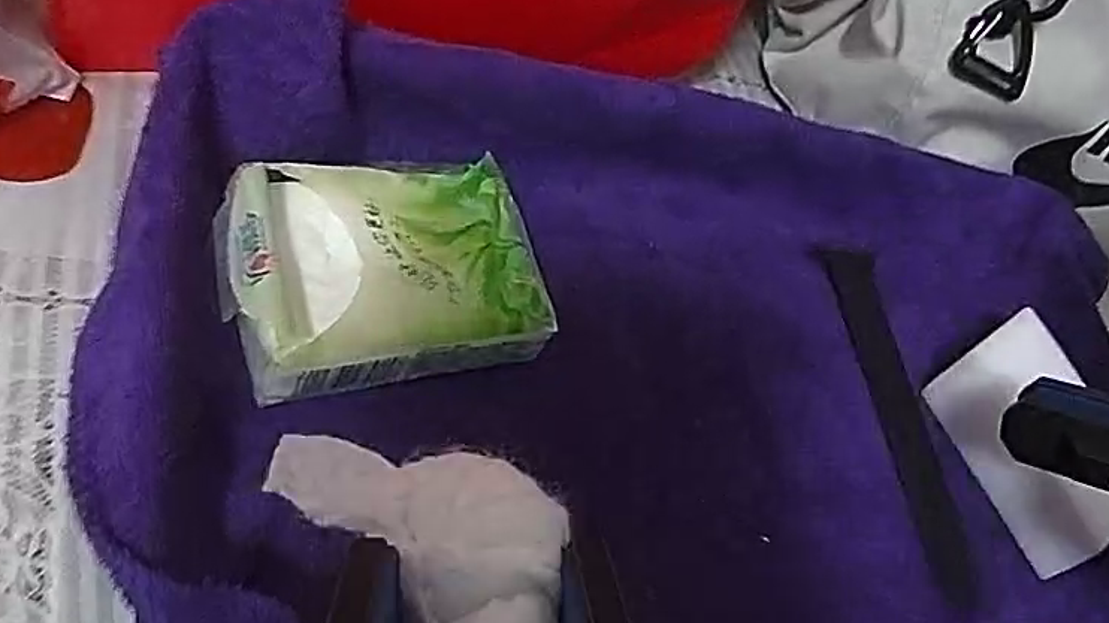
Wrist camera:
Query: If you rotated this photo by 180 degrees, would the green tissue pack be the lower of the two, compared with the white tissue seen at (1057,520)?
Result: yes
Query: If image x increased to the left instead, would the x of the green tissue pack minus the x of the white tissue be positive or negative?
Result: positive
Query: After flipping this image so left swaps with right, is the green tissue pack on the left or right?
Result: right
Query: Which way should the white tissue slide to get farther from the centre of the photo, left or right?
Result: right
